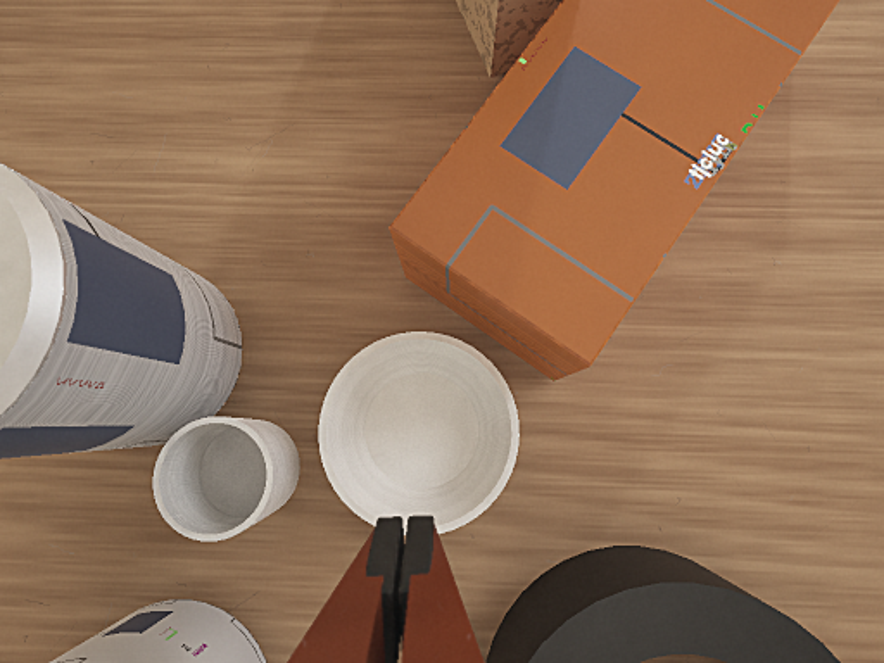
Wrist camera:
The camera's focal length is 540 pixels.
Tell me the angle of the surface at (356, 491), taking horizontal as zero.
around 58 degrees
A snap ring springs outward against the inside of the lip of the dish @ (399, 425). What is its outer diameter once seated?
around 0.068 metres
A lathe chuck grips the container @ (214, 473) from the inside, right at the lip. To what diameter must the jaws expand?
around 0.037 metres
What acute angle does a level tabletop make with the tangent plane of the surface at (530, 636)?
around 90 degrees
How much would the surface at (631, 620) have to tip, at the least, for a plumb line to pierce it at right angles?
around 0 degrees
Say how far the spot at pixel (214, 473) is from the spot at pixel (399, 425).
around 0.074 metres
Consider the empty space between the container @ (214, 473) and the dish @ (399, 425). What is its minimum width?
around 0.013 metres
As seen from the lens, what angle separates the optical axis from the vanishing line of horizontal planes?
around 80 degrees
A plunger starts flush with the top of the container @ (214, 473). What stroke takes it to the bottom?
around 0.028 metres
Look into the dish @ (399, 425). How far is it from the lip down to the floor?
around 0.018 metres
